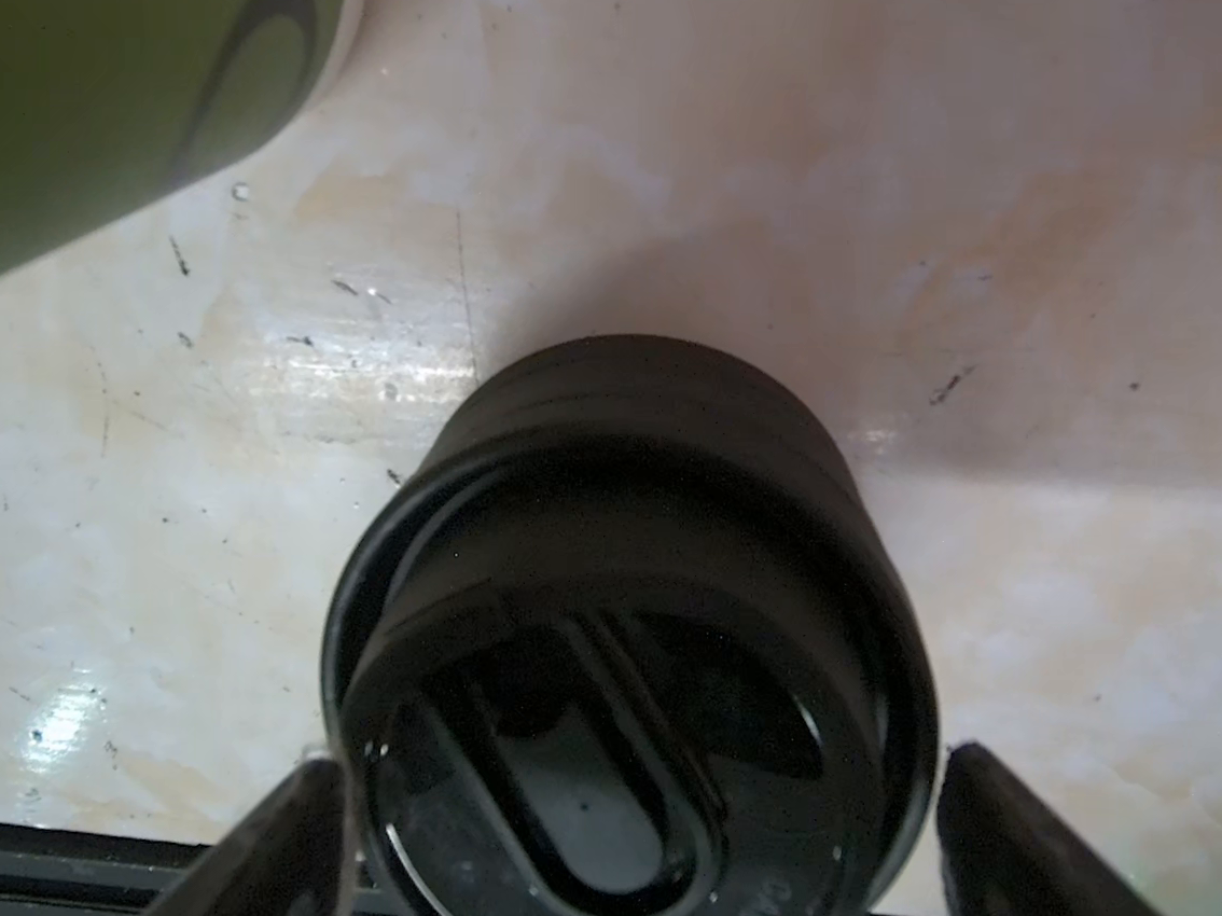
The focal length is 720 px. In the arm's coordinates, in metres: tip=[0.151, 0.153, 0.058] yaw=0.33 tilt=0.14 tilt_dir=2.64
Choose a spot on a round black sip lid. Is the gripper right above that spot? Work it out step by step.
Round black sip lid: pixel (616, 859)
Spot straight below the gripper: (632, 787)
Error right in the picture ≈ -0.001 m
Error up in the picture ≈ -0.006 m
Picture right, in the arm's axes = (cos(yaw), sin(yaw)) = (cos(0.33), sin(0.33)) = (0.946, 0.324)
Picture up, in the arm's axes = (-sin(yaw), cos(yaw)) = (-0.324, 0.946)
Move = error right * picture right + error up * picture up = -0.001 * (0.946, 0.324) + (-0.006) * (-0.324, 0.946) = (0.001, -0.006) m
Target = tip + move = (0.151, 0.153) + (0.001, -0.006) = (0.152, 0.147) m
Distance to move = sqrt(0.001^2 + (-0.006)^2) = 0.006 m
Lined up (within 0.02 m)? 0.006 < 0.02, so yes
